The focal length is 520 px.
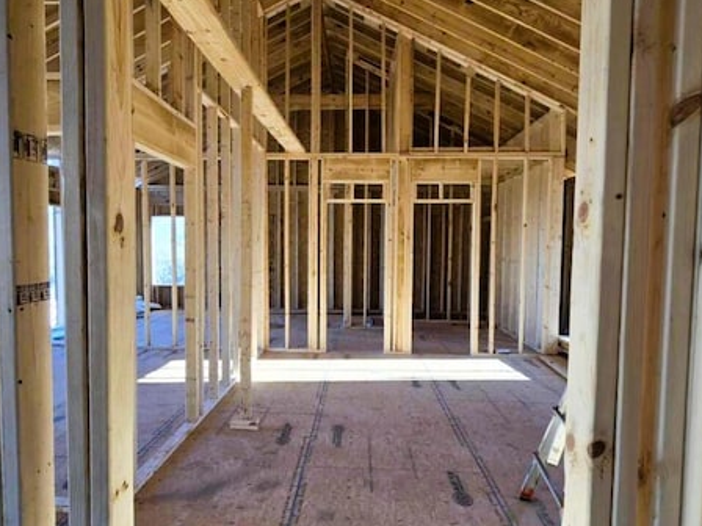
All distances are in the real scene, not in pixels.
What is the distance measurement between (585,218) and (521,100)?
7286mm

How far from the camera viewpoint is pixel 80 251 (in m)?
1.07

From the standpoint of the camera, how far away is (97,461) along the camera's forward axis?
1094 mm

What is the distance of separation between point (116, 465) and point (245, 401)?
11.0 feet

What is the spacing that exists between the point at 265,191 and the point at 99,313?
631 cm

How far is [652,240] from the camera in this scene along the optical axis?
1.00 meters

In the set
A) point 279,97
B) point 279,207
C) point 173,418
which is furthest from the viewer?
point 279,207

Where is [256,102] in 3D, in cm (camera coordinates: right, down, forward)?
(-90, -150, 484)

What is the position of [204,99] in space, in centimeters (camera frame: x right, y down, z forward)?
(-129, -143, 448)

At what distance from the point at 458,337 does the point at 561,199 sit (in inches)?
113

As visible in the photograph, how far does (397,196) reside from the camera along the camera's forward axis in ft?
24.5

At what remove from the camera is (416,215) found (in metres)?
11.3

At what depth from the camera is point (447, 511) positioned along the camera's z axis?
304 centimetres

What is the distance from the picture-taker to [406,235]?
24.4ft

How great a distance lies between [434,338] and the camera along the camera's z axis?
883 centimetres

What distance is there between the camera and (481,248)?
36.6 feet

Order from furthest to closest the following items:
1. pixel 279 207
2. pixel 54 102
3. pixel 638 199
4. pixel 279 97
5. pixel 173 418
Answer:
pixel 279 207, pixel 279 97, pixel 173 418, pixel 54 102, pixel 638 199

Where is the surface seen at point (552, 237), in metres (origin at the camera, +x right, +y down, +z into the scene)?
(2.76, -0.36, 7.35)

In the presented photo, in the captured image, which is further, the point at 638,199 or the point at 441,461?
the point at 441,461

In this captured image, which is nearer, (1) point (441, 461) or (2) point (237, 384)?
(1) point (441, 461)

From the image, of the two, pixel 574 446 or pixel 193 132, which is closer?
pixel 574 446

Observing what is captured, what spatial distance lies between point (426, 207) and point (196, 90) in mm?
7767

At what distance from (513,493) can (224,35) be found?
3317 mm
